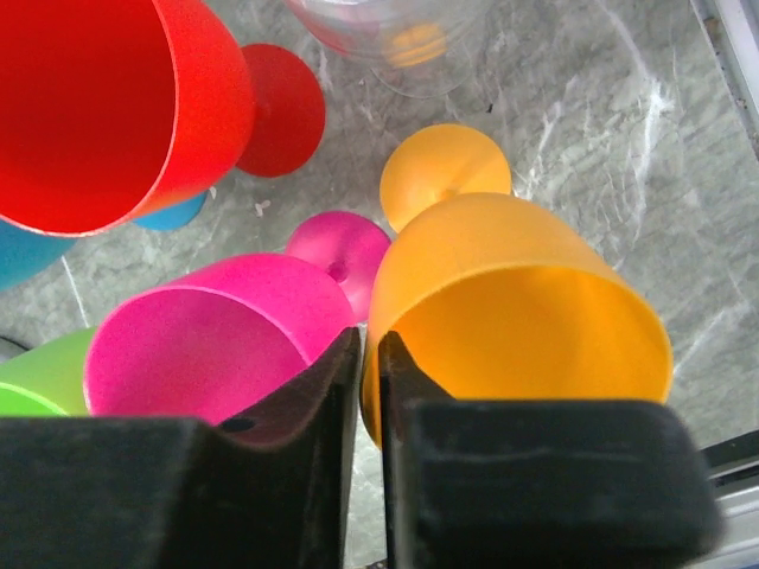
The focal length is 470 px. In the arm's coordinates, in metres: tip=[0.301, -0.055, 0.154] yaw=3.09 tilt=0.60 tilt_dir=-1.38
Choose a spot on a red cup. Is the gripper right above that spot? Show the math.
Red cup: pixel (127, 103)
Spot straight below the gripper: (422, 239)
Offset right in the picture ≈ -0.111 m
Offset up in the picture ≈ 0.073 m
Picture right, in the arm's axes = (cos(yaw), sin(yaw)) = (cos(3.09), sin(3.09)) = (-0.999, 0.052)
Picture up, in the arm's axes = (-sin(yaw), cos(yaw)) = (-0.052, -0.999)
Move = offset right · picture right + offset up · picture up = -0.111 · (-0.999, 0.052) + 0.073 · (-0.052, -0.999) = (0.107, -0.079) m
Target = tip + move = (0.301, -0.055) + (0.107, -0.079) = (0.408, -0.134) m
Distance to move = √(0.107² + (-0.079)²) = 0.133 m
Lined up (within 0.02 m)? 0.133 ≥ 0.02, so no
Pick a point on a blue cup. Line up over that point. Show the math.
Blue cup: pixel (170, 218)
Spot straight below the gripper: (422, 239)
Offset right in the picture ≈ -0.165 m
Offset up in the picture ≈ 0.011 m
Picture right, in the arm's axes = (cos(yaw), sin(yaw)) = (cos(3.09), sin(3.09)) = (-0.999, 0.052)
Picture up, in the arm's axes = (-sin(yaw), cos(yaw)) = (-0.052, -0.999)
Move = offset right · picture right + offset up · picture up = -0.165 · (-0.999, 0.052) + 0.011 · (-0.052, -0.999) = (0.164, -0.020) m
Target = tip + move = (0.301, -0.055) + (0.164, -0.020) = (0.465, -0.075) m
Distance to move = √(0.164² + (-0.020)²) = 0.165 m
Lined up before moving (within 0.02 m)? 0.165 ≥ 0.02, so no
